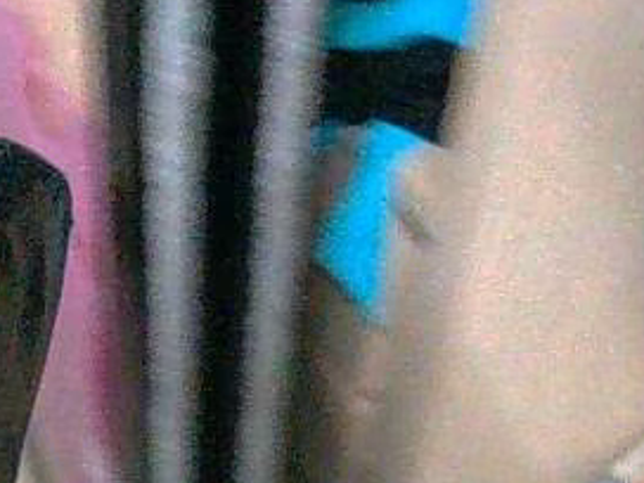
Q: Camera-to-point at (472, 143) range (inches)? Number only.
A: 14.9
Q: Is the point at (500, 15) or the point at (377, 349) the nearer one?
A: point at (500, 15)
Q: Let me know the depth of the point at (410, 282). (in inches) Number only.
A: 17.8
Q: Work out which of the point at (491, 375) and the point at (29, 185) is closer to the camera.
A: point at (29, 185)
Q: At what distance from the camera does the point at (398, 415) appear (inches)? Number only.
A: 19.3
